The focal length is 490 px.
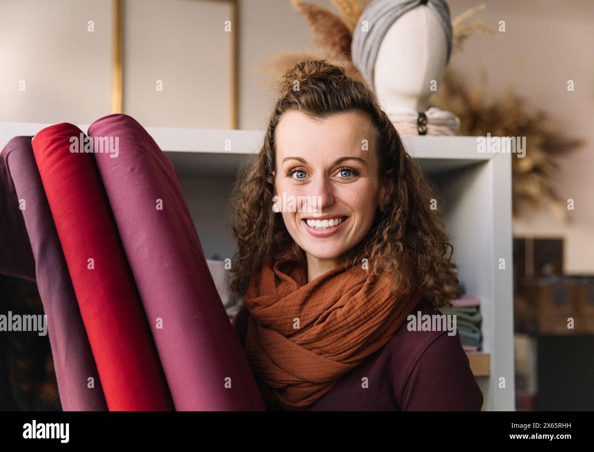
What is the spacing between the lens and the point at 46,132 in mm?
424

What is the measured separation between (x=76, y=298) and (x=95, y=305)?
26 mm

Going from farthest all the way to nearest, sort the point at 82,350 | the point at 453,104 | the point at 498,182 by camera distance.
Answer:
the point at 453,104, the point at 498,182, the point at 82,350

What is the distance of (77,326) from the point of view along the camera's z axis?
37 centimetres

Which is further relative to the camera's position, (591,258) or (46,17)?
(591,258)

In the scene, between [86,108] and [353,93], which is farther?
[86,108]

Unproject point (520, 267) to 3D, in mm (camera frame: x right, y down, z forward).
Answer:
(724, 135, 1588)

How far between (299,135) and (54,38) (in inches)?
34.4

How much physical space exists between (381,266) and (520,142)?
1155 millimetres

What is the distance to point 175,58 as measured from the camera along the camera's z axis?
46.6 inches

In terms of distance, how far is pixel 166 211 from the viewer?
0.41m

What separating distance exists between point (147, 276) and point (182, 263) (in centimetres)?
3

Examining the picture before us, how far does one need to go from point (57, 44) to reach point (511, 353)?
1.17 metres

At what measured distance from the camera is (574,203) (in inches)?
62.5

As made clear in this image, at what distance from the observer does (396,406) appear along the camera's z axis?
1.87 ft

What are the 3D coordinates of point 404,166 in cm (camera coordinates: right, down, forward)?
(14, -8, 66)

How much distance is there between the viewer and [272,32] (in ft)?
4.08

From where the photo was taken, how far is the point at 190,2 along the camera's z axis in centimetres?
120

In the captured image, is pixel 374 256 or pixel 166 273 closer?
pixel 166 273

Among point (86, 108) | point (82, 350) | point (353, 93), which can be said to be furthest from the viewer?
point (86, 108)

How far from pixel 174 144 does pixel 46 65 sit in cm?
60

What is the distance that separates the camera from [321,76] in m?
0.61

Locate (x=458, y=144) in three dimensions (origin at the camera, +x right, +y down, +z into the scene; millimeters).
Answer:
(272, -138, 826)
